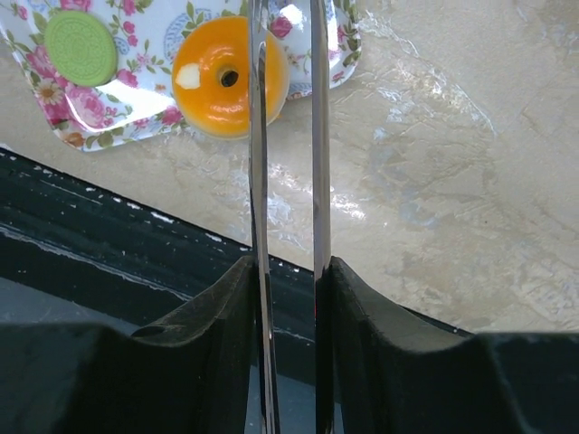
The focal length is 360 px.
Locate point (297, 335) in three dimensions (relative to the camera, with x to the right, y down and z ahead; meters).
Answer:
(0.001, 0.102, 0.319)

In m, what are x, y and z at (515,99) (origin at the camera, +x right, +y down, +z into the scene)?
(0.150, -0.085, 0.242)

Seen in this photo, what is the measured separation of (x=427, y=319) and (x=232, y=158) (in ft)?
0.72

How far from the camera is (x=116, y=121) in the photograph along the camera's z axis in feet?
0.82

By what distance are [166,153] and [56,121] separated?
0.07 m

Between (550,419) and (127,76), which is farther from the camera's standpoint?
(127,76)

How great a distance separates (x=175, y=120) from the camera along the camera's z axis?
0.791 feet

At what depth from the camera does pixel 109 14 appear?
22.1 cm

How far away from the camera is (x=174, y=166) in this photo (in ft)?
0.87

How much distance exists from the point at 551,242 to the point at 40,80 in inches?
15.54

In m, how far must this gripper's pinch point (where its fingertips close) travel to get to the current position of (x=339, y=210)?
0.14

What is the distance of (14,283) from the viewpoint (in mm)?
300

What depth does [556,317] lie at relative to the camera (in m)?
0.32

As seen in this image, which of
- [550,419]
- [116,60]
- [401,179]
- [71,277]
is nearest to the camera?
[550,419]

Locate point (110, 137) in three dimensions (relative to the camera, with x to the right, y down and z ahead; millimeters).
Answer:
(-129, -59, 245)

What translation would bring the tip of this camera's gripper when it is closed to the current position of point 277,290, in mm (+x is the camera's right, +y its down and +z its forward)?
(-15, 40, 155)

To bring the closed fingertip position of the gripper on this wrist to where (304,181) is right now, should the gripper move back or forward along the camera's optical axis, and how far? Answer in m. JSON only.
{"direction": "forward", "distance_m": 0.119}

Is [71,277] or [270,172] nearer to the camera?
[270,172]

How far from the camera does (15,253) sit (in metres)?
0.29

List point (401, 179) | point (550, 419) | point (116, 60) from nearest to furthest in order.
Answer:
point (550, 419) < point (116, 60) < point (401, 179)

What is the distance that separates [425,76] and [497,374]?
0.24 m

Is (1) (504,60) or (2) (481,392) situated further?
(1) (504,60)

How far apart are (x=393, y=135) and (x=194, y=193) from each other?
154 mm

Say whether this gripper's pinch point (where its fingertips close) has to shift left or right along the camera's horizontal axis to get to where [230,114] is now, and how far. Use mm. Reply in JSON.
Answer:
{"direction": "left", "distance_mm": 37}

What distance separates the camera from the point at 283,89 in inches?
8.08

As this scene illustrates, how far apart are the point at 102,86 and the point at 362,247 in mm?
223

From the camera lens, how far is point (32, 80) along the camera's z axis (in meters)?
0.23
